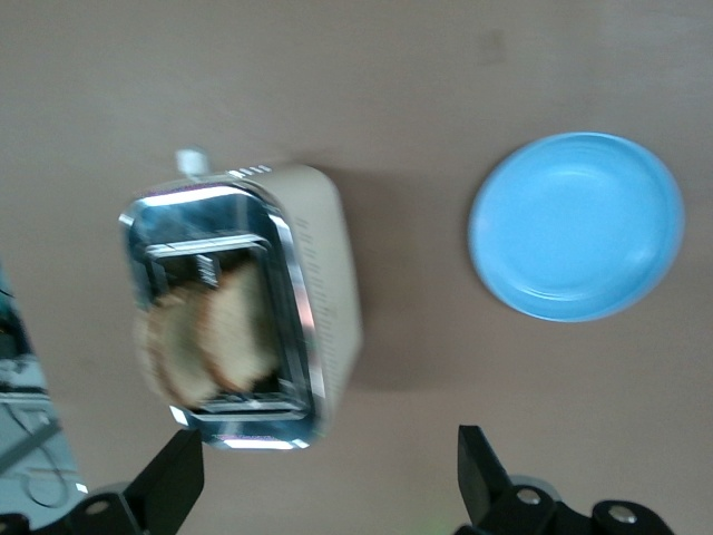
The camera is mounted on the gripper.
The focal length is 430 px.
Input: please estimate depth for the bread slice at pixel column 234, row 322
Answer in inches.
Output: Close to 13.4in.
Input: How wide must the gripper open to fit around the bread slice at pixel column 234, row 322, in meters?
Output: About 0.061m.
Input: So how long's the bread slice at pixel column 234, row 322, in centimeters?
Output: Best guess, 9.8cm.
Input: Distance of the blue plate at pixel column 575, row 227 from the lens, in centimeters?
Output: Approximately 45.3cm.
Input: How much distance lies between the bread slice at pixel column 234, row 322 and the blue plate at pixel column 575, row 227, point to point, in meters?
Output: approx 0.356m
